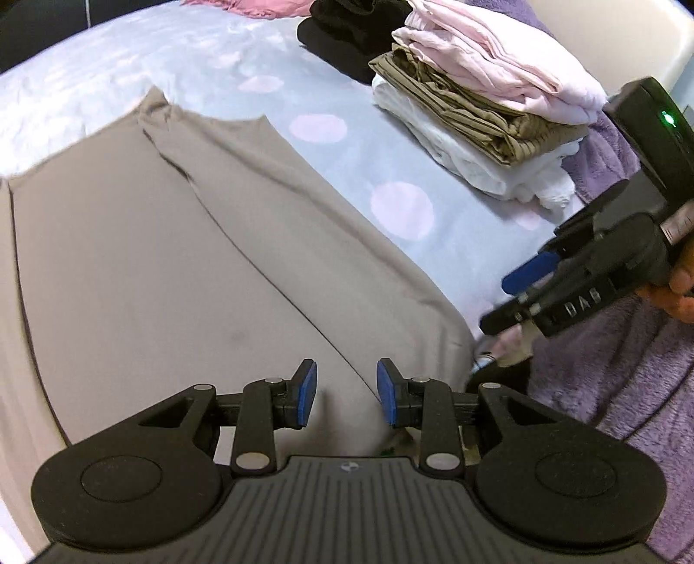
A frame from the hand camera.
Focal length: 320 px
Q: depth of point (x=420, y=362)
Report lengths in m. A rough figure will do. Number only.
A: 0.23
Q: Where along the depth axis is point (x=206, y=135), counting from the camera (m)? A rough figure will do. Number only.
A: 0.30
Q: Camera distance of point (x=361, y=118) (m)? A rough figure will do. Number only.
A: 0.38
